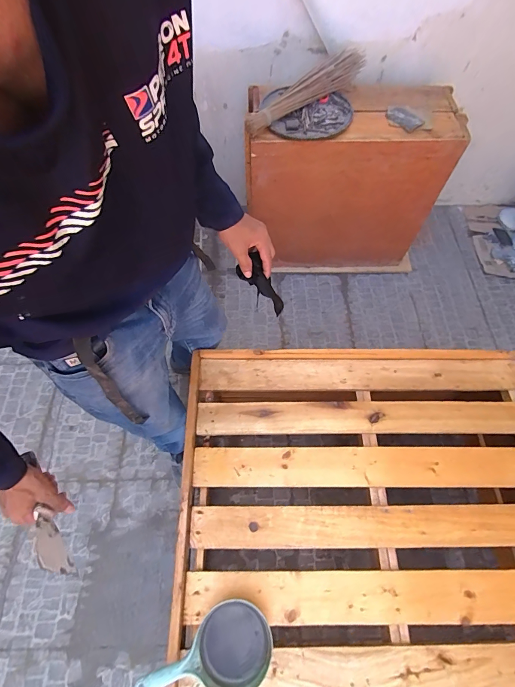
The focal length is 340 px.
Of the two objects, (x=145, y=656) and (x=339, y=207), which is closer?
(x=145, y=656)

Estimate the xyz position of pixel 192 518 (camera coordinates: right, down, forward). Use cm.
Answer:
(-14.9, 39.8, 77.6)

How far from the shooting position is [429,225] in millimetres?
1686

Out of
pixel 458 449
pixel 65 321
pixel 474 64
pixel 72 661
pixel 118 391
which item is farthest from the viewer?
pixel 474 64

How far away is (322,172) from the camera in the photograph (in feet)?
3.74

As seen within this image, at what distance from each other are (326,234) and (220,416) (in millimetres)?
883

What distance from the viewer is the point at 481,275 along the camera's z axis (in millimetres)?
1541

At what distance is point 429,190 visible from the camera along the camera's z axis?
3.989ft

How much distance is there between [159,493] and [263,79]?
4.970ft

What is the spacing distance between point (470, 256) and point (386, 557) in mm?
1431

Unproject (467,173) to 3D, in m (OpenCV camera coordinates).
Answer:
(0.984, -0.795, 1.592)

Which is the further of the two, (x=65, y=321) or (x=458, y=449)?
(x=458, y=449)

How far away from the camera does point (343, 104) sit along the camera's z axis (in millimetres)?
1091

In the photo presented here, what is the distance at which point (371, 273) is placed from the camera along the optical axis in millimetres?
1565

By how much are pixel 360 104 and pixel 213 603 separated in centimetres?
148.3

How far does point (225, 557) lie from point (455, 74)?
1915 mm

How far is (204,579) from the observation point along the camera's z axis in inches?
28.99

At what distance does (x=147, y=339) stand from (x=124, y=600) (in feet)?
2.95

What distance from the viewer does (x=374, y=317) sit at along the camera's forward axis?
57.49 inches

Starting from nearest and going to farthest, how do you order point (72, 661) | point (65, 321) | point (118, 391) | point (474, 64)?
point (65, 321), point (118, 391), point (72, 661), point (474, 64)

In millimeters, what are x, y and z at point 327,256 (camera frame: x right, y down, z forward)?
(302, -378, 1470)

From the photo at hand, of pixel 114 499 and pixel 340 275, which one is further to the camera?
pixel 340 275

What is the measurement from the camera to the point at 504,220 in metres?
1.68
